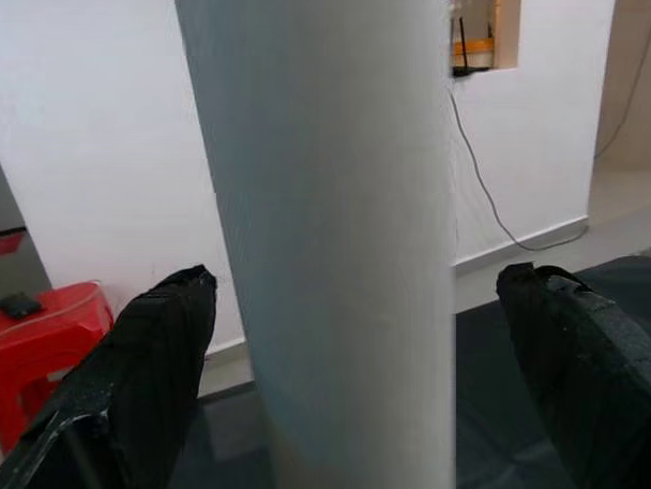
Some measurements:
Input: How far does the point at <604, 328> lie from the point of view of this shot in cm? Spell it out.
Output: seven centimetres
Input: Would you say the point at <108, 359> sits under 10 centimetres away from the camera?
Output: yes
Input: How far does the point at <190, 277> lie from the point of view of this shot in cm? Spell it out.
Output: nine centimetres
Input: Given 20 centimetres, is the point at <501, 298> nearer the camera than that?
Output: yes
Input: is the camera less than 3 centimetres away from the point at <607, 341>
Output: no
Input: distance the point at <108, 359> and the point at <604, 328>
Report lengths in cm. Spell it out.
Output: eight centimetres
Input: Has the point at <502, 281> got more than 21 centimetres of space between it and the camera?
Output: no
